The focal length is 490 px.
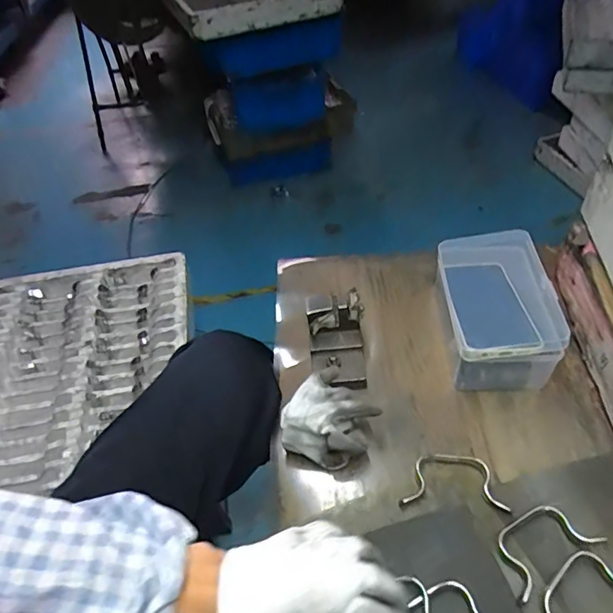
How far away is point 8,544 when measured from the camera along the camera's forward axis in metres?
0.348

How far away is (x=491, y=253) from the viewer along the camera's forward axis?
635 mm

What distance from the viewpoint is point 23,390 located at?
92.4cm

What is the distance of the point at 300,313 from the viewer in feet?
2.092

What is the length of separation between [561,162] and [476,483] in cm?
217.2

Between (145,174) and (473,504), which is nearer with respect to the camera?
(473,504)

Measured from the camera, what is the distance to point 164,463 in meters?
0.488

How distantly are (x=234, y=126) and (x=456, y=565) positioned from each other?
84.32 inches

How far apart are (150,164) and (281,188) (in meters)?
0.686

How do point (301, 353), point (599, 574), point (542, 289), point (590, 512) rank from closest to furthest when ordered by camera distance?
1. point (599, 574)
2. point (590, 512)
3. point (542, 289)
4. point (301, 353)

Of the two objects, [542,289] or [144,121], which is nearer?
[542,289]

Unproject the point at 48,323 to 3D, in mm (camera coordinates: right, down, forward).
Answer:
(-534, 36, 1024)

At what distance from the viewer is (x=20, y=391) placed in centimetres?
92.4

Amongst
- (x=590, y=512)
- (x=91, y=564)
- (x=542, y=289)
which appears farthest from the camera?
(x=542, y=289)

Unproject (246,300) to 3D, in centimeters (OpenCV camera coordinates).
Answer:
(-20.9, -2.1, 171.3)

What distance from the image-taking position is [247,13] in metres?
1.687

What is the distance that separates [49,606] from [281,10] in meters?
1.854

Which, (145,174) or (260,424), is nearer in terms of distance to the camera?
(260,424)

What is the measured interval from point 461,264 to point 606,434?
10.03 inches

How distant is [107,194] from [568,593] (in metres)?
2.280

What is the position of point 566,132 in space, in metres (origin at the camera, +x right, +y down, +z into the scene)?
(1.153, -0.773, 2.186)

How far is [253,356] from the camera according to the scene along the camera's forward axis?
545mm

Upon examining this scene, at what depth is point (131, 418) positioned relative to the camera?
19.56 inches
